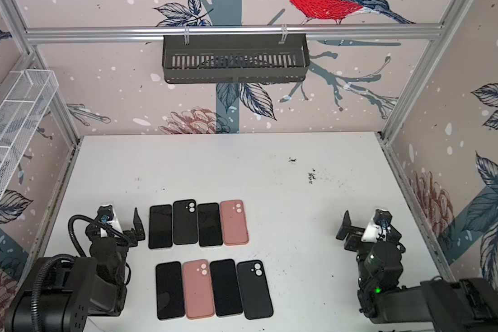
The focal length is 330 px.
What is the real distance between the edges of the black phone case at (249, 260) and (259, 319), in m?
0.15
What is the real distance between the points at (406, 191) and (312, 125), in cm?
39.9
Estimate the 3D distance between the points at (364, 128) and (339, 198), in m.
0.36
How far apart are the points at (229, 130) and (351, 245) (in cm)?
63.5
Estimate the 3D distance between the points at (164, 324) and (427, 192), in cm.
89.5
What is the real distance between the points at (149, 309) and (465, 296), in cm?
67.1
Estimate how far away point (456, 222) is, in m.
0.93
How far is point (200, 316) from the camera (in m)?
0.82
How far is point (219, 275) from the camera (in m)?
0.89
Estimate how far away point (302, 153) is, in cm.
119.5
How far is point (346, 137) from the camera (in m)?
1.25
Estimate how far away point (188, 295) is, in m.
0.86
